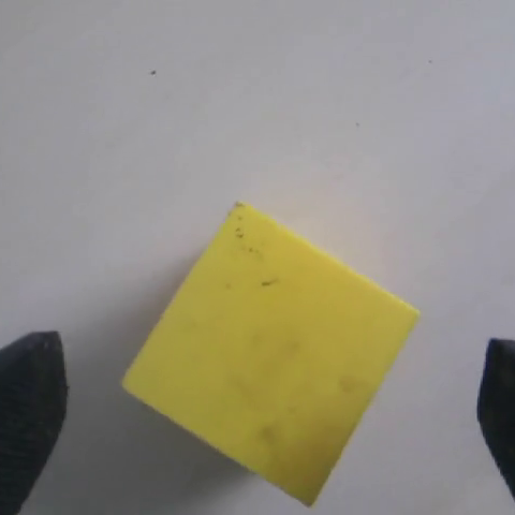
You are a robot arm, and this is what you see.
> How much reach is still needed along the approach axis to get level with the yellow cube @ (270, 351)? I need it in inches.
0.8 in
